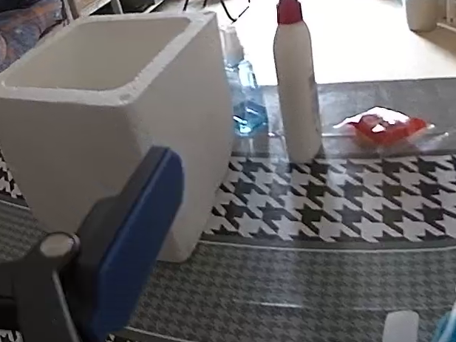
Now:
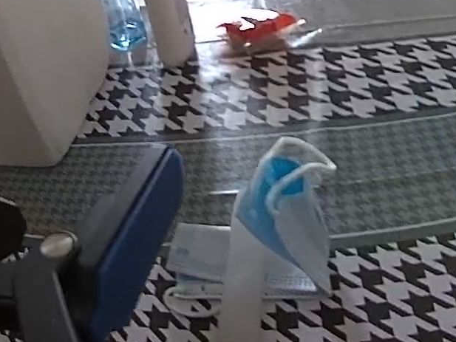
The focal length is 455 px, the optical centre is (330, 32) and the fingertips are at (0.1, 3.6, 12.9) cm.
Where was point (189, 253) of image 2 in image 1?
out of view
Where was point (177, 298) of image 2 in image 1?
out of view
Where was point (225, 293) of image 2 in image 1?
out of view
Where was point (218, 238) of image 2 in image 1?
out of view
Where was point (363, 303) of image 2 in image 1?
out of view
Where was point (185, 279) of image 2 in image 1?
out of view
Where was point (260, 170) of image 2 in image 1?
[448, 323]
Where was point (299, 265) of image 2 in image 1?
out of view
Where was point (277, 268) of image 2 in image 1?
out of view
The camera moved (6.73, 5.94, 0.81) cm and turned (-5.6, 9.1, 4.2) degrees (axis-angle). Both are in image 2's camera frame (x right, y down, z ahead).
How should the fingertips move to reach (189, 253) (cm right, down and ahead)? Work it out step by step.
Match in image 1: out of view, so can't triangulate
Depth ≈ 23.7 cm
Right of the camera ≈ -8.4 cm
Down from the camera ≈ 13.1 cm
From the fingertips = (right, down, depth) − fingertips = (-8.4, 13.1, 23.7) − (0.1, 3.6, 12.9) = (-8.5, 9.5, 10.8) cm
Would the fingertips close on that exact spot? no
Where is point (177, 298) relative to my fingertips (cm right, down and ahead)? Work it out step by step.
Match in image 1: out of view, so can't triangulate
Depth ≈ 21.9 cm
Right of the camera ≈ -8.8 cm
Down from the camera ≈ 15.4 cm
From the fingertips = (right, down, depth) − fingertips = (-8.8, 15.4, 21.9) − (0.1, 3.6, 12.9) = (-8.9, 11.8, 9.0) cm
Would the fingertips close on that exact spot? no
